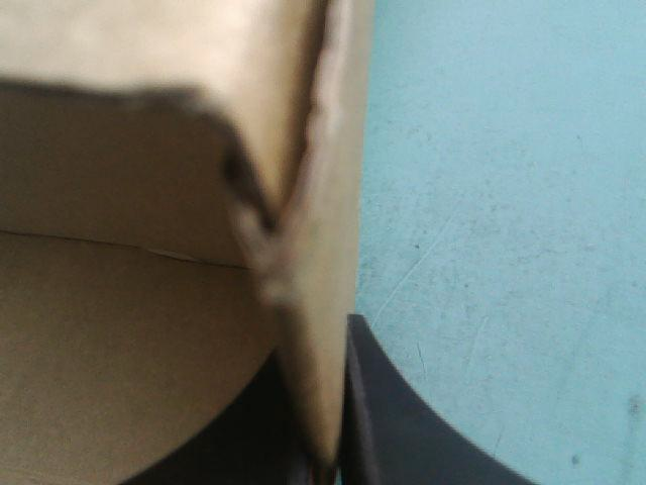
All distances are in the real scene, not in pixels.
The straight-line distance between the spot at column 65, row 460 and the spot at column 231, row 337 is 0.087 m.
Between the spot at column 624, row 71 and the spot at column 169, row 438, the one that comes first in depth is the spot at column 169, row 438.
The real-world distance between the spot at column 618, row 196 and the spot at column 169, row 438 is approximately 0.257 m.
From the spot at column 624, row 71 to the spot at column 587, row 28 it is 0.039 m.
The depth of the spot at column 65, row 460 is 0.220 m.
